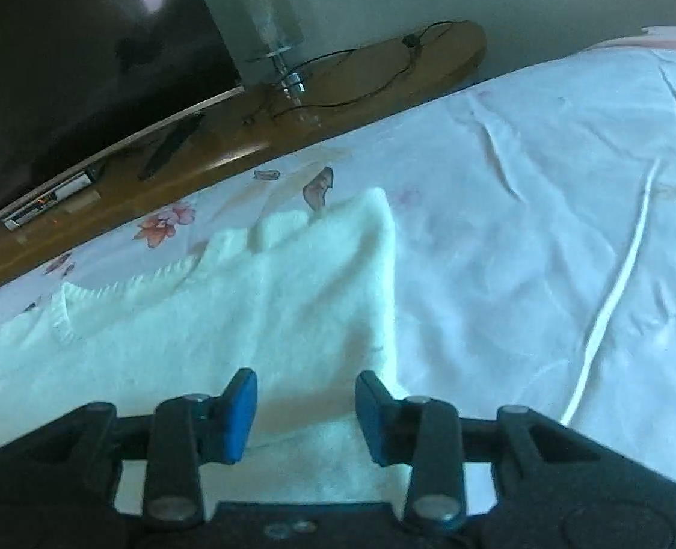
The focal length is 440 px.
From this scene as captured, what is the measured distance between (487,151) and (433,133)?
5.9cm

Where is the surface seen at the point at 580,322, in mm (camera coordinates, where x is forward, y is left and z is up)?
(174, -107, -21)

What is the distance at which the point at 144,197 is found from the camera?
2.307 ft

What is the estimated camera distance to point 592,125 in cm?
27.7

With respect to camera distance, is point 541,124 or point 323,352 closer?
point 323,352

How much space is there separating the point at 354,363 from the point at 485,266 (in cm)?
8.4

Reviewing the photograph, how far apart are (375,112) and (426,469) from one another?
0.638 meters

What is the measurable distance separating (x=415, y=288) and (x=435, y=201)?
7.5 cm

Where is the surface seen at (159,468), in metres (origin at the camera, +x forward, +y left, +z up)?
(0.064, 0.029, -0.032)

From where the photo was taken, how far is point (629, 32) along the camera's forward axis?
88.6 cm

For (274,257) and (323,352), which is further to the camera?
(274,257)

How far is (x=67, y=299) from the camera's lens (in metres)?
0.326

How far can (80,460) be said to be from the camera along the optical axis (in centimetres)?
6.2

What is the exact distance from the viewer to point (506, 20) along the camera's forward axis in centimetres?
89.2

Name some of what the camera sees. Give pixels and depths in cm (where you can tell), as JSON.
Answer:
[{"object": "curved wooden TV bench", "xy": [377, 65], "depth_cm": 79.1}, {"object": "white floral bedsheet", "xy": [557, 257], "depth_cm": 20.5}, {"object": "small folded sweater", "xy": [221, 323], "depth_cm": 24.3}, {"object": "clear glass lamp", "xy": [263, 17]}, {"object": "large dark television", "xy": [17, 47], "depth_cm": 59.6}]

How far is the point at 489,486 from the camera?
127 mm

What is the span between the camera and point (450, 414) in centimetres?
9.0

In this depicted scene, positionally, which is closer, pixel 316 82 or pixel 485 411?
pixel 485 411
